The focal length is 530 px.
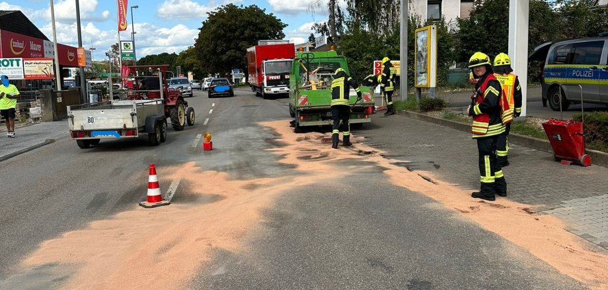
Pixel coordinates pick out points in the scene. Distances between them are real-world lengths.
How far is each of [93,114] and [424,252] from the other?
962 centimetres

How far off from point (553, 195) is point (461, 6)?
37438mm

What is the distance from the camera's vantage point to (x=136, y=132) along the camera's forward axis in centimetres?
1234

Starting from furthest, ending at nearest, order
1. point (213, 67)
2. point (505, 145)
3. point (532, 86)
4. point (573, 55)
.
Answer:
point (213, 67), point (532, 86), point (573, 55), point (505, 145)

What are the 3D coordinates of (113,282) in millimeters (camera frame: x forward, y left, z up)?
(4516, 1614, -1161)

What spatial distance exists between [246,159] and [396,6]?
74.2ft

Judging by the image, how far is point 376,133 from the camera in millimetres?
14383

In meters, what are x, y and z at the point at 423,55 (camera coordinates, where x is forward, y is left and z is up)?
(18.11, -4.05, 3.02)

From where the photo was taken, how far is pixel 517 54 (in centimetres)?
1292

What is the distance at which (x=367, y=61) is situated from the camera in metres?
31.6

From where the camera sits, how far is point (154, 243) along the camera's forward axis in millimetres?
5504

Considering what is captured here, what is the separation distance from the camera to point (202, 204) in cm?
720

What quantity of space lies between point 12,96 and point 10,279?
1314cm

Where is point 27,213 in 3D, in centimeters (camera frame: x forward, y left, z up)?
(712, 369, -91)

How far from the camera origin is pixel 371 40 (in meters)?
31.5

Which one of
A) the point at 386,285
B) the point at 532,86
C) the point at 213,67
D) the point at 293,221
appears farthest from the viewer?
the point at 213,67

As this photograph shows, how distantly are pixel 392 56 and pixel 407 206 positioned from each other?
26.1m

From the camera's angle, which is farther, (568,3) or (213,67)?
(213,67)

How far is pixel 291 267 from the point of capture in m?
4.75

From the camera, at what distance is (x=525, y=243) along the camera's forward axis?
523 centimetres

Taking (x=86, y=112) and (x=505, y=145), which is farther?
(x=86, y=112)

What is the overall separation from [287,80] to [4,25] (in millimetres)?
23175
